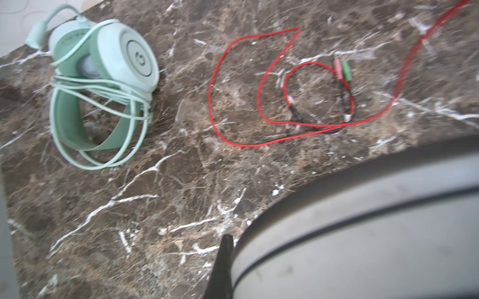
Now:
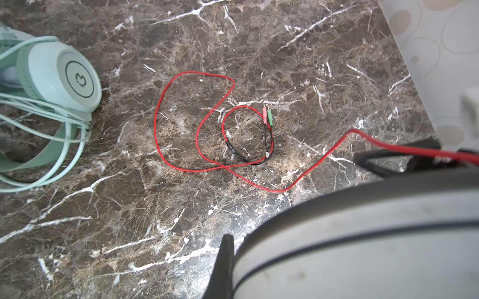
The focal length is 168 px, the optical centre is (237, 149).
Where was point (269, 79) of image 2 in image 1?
[340, 23]
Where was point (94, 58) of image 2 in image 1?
[151, 43]
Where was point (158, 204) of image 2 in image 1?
[217, 183]
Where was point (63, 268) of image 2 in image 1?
[138, 242]
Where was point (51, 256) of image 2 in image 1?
[128, 231]
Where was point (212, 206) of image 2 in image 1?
[278, 186]
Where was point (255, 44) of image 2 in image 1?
out of view
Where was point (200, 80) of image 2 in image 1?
[253, 43]
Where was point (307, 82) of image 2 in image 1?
[399, 15]
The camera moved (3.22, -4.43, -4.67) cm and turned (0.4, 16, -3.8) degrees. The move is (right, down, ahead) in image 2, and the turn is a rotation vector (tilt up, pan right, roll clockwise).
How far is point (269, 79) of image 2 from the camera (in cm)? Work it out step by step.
Same point in image 1: (340, 23)
Lens distortion: small, but non-square pixels can throw off triangulation
Depth ≈ 38.0 cm
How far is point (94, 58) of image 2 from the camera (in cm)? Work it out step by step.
Same point in image 1: (151, 43)
Lens distortion: small, but non-square pixels can throw off triangulation
Depth ≈ 32.5 cm
